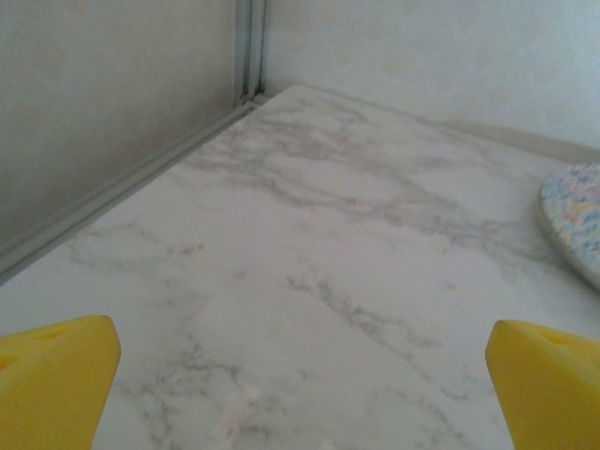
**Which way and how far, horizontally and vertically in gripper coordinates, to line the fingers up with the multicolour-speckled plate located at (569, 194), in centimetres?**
23.9 to the right, then 6.6 down

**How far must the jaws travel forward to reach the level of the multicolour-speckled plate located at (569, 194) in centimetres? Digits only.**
23.4

